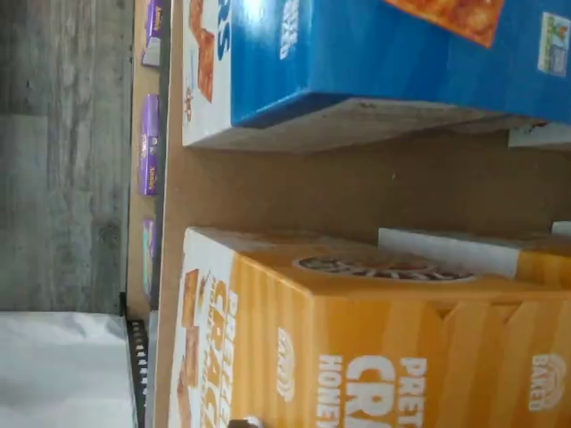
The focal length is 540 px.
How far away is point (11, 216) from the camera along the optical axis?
950mm

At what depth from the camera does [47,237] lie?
3.190 ft

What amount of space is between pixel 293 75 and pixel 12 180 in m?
0.961

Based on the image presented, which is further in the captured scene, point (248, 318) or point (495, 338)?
point (248, 318)

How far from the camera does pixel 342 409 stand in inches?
4.60

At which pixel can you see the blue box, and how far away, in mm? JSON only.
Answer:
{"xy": [358, 53], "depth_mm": 111}

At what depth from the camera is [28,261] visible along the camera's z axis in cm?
96.4

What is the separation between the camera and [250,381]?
0.536ft

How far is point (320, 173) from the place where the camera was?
0.340 m

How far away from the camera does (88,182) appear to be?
98.9 centimetres

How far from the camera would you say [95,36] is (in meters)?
0.978

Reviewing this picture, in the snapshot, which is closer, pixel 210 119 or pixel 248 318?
pixel 248 318

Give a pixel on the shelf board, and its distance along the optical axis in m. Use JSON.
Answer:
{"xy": [358, 184], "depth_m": 0.350}

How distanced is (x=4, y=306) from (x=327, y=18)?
100.8 cm

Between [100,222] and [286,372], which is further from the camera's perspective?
[100,222]

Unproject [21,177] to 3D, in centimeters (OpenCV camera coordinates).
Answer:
(-47.7, -8.0, 95.2)

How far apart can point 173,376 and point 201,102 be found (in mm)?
157

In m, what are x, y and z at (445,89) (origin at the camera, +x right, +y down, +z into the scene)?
(0.032, -0.028, 0.114)

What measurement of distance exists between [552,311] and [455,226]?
25.2cm
